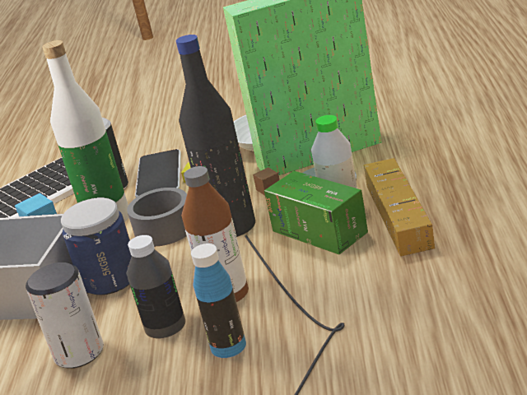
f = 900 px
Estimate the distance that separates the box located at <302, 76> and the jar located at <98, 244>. around 1.4 feet
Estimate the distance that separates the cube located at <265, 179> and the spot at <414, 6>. around 2.8 feet
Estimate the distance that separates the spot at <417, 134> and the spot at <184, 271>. around 1.6 feet
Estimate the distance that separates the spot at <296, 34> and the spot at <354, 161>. around 0.8 feet
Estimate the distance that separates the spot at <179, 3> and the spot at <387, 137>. around 3.6 feet
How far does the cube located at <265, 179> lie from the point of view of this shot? around 4.6 feet
